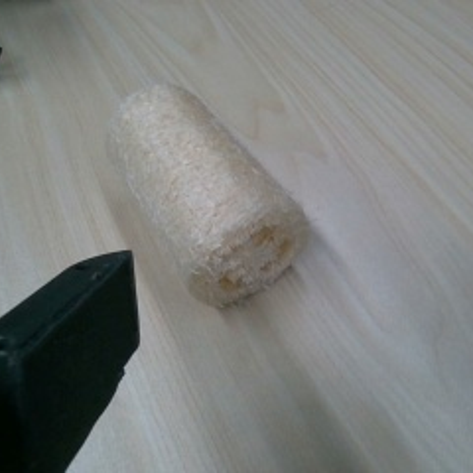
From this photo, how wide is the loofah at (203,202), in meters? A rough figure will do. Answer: About 0.04 m.
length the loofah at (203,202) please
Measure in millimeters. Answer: About 87 mm.
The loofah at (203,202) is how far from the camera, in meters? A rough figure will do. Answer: About 0.14 m.
